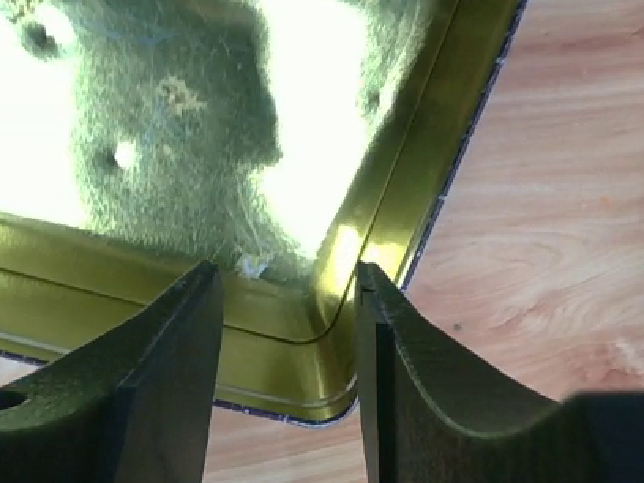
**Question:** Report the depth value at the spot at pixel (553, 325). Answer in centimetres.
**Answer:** Maybe 27 centimetres.

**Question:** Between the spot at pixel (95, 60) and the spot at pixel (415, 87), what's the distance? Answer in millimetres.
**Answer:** 104 millimetres

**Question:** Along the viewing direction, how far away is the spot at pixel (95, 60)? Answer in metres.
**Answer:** I'd estimate 0.21 metres.

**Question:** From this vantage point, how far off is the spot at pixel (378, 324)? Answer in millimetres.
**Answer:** Approximately 105 millimetres.

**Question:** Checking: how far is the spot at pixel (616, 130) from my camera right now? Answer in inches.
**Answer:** Its depth is about 10 inches.

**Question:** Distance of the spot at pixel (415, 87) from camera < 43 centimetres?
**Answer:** yes

